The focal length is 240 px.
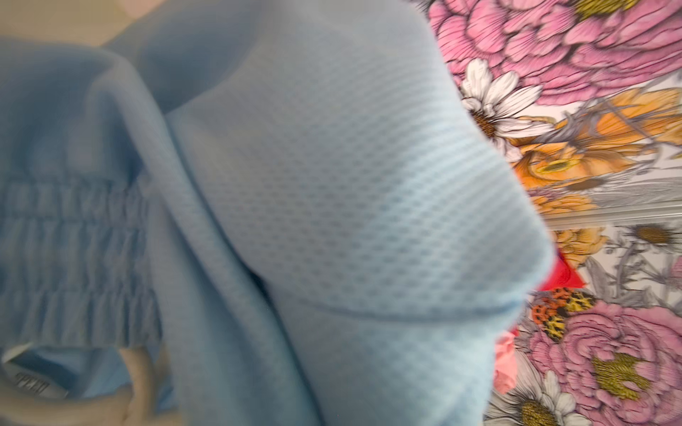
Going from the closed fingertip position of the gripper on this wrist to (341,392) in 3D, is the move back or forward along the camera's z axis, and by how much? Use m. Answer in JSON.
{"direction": "back", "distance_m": 0.042}

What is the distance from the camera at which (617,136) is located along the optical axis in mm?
396

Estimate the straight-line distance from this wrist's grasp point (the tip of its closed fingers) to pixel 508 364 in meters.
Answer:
0.810

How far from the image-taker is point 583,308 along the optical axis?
0.654 m

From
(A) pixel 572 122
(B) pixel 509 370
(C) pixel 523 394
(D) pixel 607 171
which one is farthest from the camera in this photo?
(C) pixel 523 394

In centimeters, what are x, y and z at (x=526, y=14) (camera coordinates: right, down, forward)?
(19.4, -18.0, 24.0)

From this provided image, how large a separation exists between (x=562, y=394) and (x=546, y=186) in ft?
1.738

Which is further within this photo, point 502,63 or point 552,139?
point 552,139

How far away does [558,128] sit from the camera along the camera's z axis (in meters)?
0.386

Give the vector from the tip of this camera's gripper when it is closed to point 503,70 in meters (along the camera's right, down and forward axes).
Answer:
(0.213, -0.208, 0.203)

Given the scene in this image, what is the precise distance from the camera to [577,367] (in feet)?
2.082

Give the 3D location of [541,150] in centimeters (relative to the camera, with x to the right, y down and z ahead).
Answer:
(38.7, -9.6, 44.4)

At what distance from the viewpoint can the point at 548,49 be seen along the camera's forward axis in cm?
27.1

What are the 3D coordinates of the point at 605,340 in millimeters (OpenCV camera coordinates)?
(699, 325, 615)

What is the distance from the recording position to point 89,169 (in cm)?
7.2

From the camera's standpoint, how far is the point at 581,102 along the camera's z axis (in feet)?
1.106

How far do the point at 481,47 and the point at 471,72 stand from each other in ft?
0.107

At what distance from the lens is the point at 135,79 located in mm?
68

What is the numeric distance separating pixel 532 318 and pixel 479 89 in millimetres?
725

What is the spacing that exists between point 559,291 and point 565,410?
281mm

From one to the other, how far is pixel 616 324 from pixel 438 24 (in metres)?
0.846

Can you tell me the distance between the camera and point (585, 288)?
0.661 metres

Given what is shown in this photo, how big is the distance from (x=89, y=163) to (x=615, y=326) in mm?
1006

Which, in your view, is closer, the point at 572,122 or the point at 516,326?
the point at 572,122

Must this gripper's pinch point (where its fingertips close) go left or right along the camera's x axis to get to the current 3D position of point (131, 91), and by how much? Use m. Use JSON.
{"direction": "left", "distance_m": 0.055}

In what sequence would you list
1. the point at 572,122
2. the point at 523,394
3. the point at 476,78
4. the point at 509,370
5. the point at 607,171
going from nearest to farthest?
1. the point at 476,78
2. the point at 572,122
3. the point at 607,171
4. the point at 509,370
5. the point at 523,394
